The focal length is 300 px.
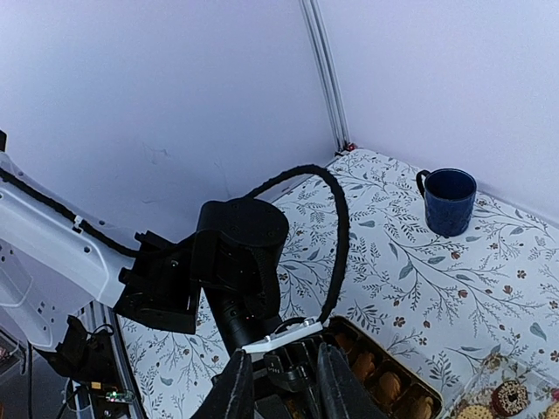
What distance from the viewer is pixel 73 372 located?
33.3 centimetres

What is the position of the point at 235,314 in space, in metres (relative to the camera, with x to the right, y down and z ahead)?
(-0.038, 0.090, 0.239)

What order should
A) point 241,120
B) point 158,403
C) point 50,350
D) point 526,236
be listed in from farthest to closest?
point 241,120 > point 526,236 > point 158,403 > point 50,350

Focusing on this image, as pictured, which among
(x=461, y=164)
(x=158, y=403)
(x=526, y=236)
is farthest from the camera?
(x=461, y=164)

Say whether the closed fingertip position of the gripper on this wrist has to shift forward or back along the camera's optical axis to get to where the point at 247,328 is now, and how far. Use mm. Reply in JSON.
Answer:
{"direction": "forward", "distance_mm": 135}

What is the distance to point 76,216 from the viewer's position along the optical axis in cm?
21.7

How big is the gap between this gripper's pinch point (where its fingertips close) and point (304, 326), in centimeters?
6.8

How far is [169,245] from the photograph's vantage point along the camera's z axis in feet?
0.886

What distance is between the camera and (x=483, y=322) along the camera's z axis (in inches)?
12.50

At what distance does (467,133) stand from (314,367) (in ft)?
1.751

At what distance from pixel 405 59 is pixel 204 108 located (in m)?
0.421

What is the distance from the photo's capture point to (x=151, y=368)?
0.409 metres

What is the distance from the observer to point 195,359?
41.0cm

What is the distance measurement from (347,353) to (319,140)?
58.0 centimetres

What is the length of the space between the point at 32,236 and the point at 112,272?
3.11 inches

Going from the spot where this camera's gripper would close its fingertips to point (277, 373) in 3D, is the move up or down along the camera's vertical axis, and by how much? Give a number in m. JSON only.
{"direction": "down", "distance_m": 0.036}

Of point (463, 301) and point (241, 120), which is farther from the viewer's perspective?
point (241, 120)

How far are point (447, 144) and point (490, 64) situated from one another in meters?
0.200

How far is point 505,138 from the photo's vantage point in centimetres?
41.5

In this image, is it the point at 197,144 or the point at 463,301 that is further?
the point at 197,144

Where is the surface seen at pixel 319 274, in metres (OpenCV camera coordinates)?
(0.064, 0.110, 0.480)

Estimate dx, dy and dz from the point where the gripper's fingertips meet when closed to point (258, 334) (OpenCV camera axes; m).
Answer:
(-0.019, 0.050, 0.132)

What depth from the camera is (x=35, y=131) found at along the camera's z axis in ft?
1.313

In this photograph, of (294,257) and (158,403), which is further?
(294,257)

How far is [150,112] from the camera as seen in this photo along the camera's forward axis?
0.519 metres

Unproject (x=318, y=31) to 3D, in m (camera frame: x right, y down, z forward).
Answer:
(0.091, -0.424, 0.629)

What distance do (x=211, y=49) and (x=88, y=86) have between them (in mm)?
254
